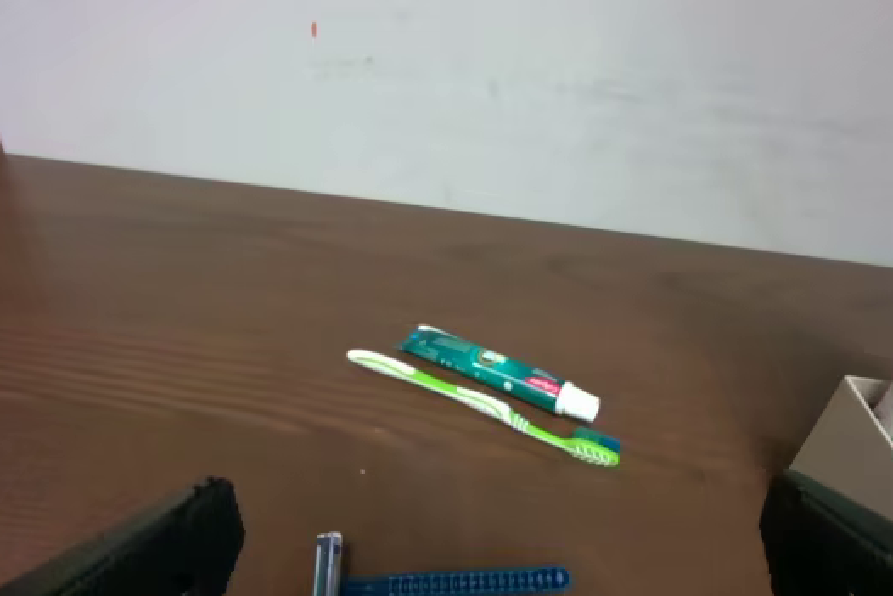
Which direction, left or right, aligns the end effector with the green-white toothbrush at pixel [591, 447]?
right
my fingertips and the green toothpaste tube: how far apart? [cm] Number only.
26.2
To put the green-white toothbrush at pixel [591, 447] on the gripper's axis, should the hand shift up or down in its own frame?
down
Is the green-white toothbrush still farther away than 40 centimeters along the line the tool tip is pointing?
No.
